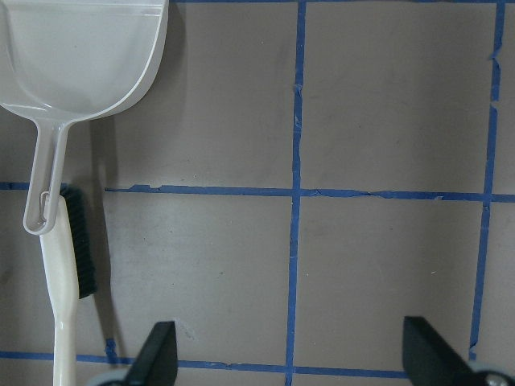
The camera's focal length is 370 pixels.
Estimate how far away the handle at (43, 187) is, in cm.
41.3
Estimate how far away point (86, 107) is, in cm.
47.9
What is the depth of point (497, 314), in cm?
47.9
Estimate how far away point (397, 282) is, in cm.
48.2
